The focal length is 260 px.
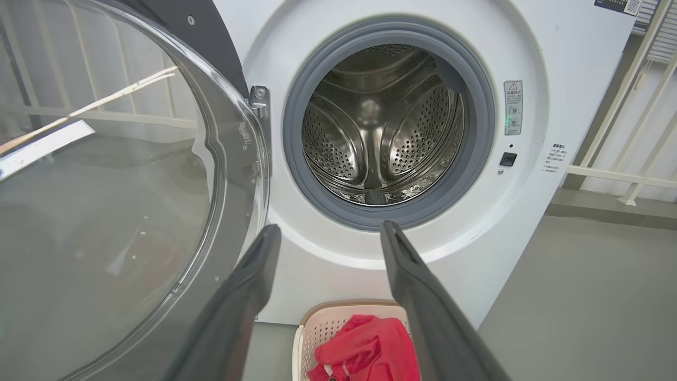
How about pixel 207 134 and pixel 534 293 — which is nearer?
pixel 207 134

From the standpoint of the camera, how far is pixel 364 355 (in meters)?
0.392

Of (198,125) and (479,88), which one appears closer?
(198,125)

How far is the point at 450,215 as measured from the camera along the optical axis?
17.55 inches

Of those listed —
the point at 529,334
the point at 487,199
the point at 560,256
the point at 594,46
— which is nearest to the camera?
the point at 594,46

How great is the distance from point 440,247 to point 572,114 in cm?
28.3

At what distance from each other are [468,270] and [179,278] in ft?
1.516

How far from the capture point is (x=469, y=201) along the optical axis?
43.2cm

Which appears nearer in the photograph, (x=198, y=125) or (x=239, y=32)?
(x=198, y=125)

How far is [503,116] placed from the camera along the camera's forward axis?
368mm

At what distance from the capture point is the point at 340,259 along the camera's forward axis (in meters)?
0.482

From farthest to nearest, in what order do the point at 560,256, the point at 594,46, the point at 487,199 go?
the point at 560,256 > the point at 487,199 > the point at 594,46

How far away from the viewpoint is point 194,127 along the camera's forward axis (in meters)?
0.236

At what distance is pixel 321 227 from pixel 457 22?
14.33 inches

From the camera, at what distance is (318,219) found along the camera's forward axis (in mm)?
457

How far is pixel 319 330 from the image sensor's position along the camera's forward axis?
49.3cm

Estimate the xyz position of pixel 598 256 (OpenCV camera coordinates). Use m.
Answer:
(0.965, 0.267, 0.910)

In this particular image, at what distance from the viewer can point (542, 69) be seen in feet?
1.077

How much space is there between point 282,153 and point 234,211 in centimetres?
14.2

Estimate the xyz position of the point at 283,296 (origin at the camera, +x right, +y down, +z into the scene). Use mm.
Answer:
(-110, 228, 522)

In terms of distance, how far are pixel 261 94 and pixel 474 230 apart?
1.346ft

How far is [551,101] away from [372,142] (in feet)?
1.286

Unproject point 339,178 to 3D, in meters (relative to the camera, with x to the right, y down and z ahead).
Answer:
(0.005, -0.016, 0.722)
